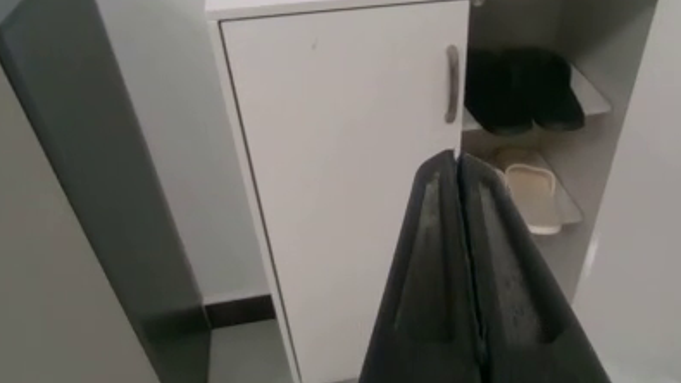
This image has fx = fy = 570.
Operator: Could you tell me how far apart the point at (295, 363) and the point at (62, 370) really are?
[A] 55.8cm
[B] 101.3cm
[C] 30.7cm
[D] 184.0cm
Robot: [C]
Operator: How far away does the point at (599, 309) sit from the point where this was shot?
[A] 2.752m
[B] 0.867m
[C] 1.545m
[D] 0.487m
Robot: [B]
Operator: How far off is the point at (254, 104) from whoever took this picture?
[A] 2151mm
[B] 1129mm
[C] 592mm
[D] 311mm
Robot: [C]
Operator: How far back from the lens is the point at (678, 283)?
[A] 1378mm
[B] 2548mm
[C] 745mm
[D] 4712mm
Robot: [C]
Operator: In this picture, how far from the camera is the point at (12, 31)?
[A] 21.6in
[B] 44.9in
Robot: [A]
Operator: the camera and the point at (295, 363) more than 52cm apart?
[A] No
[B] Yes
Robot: [B]
